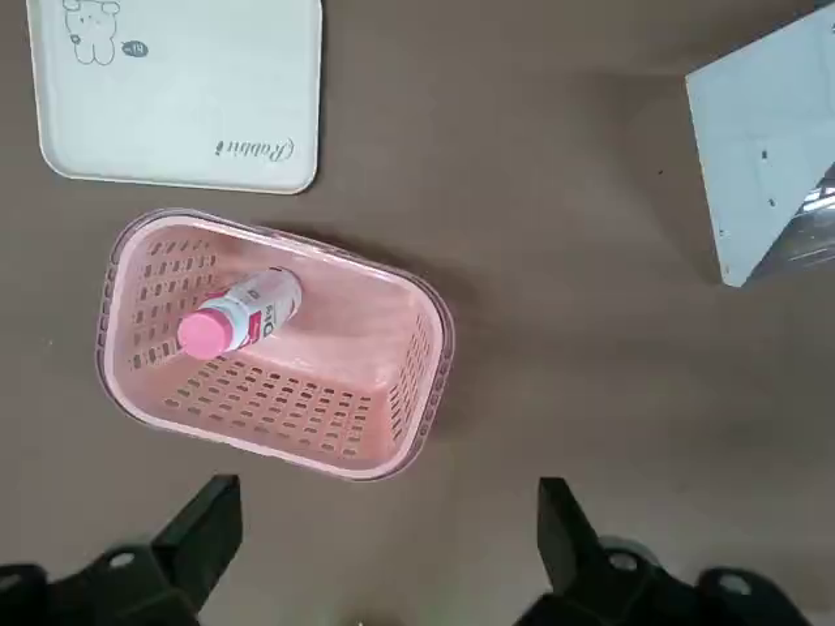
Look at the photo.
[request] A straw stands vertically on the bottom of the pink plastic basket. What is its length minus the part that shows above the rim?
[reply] 17 cm
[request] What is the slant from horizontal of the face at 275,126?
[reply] 1 deg
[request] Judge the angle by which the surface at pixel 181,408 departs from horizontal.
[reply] 84 deg
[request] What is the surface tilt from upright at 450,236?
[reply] 90 deg
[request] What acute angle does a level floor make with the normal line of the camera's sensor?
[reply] 78 deg
